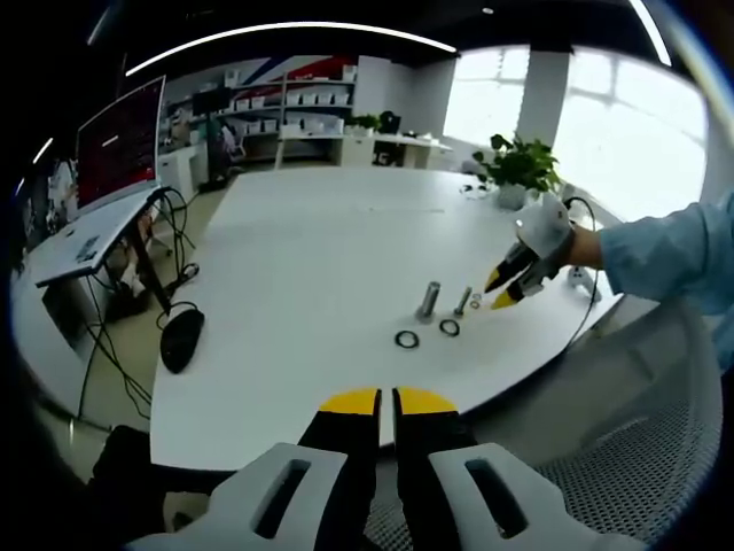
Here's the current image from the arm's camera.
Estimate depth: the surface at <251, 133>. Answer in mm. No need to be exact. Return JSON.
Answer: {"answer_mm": 3922}
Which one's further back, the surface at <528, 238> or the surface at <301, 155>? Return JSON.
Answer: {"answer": "surface at <301, 155>"}
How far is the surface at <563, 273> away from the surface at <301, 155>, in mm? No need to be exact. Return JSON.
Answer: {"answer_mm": 5131}
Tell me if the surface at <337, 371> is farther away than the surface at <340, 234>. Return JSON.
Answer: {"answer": false}
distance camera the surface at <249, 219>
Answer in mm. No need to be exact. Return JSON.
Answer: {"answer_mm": 597}
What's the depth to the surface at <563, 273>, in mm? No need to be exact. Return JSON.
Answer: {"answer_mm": 578}
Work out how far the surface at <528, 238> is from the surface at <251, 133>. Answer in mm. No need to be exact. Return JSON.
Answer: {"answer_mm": 5581}
